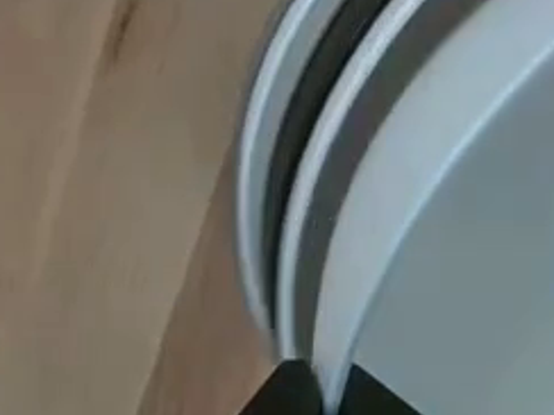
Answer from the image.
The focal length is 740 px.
How far does the camera sit from the point at (144, 223)?

~0.222 meters

What is the depth value of the point at (212, 132)?

~0.218 meters

Q: distance between the point at (7, 12) and the point at (534, 377)?

~0.158 meters

Work out how far the point at (101, 48) is from the camera's viewpoint.

~0.204 meters

Checking: how far is the point at (7, 12) from my camera right now?

~0.197 meters

the point at (534, 377) further than 0.077 meters from cam
(yes/no)

yes

Tell me the distance from the camera to the point at (155, 286).

~0.229 meters

Estimate the camera's range to the point at (69, 19).

~0.201 meters

